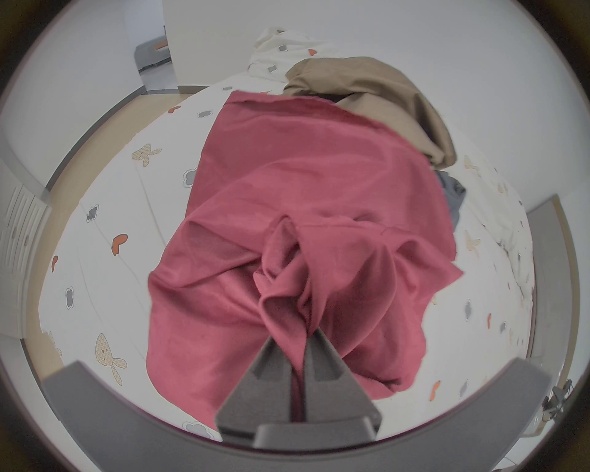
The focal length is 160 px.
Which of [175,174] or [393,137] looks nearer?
[393,137]

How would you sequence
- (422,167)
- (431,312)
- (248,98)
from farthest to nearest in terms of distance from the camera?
1. (431,312)
2. (248,98)
3. (422,167)

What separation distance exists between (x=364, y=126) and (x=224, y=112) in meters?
0.14

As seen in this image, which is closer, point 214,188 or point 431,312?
point 214,188

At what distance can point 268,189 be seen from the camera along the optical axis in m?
0.12

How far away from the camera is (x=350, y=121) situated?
0.11 meters

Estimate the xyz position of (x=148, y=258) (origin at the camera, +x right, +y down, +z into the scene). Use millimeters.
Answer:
(-213, 32, 180)

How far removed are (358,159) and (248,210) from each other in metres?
0.09

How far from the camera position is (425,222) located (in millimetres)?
107

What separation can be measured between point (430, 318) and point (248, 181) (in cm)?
33.6

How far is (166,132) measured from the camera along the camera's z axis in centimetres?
27.6

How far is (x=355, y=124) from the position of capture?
111mm

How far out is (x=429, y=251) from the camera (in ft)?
0.32

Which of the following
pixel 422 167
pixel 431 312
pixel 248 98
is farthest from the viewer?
pixel 431 312

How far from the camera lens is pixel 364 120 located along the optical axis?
0.11 meters

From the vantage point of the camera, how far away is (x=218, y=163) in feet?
0.47

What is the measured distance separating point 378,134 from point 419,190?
0.06 meters

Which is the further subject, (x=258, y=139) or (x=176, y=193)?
(x=176, y=193)

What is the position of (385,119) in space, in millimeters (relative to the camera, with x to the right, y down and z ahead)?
(99, -128, 135)

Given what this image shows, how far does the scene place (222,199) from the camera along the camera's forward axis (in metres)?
0.13

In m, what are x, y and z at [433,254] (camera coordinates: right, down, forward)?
(0.108, 0.014, 0.100)

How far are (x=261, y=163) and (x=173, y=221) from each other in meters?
0.18

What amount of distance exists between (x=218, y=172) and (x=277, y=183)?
0.07 metres
